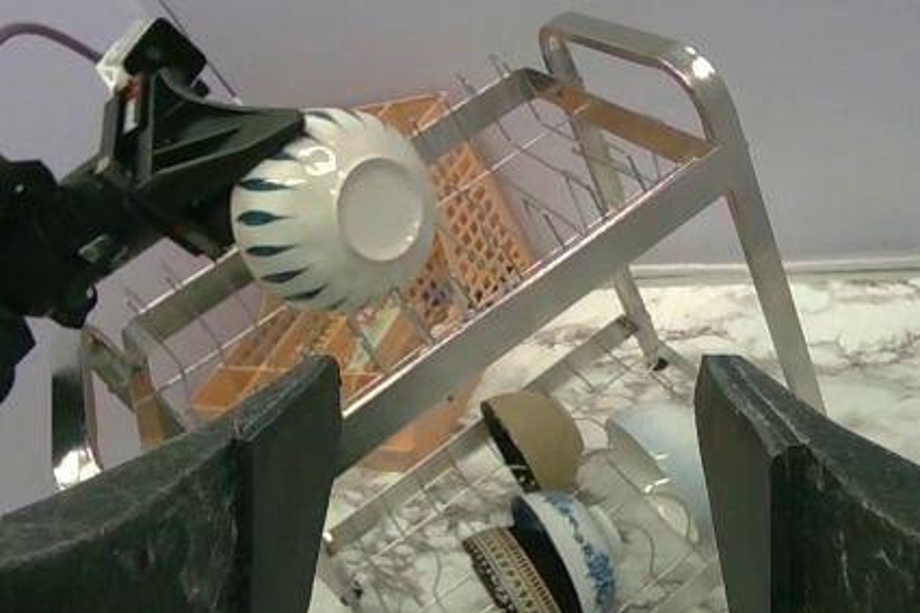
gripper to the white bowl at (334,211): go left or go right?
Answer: left
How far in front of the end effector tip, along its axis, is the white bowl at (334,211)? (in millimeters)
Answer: 211 mm
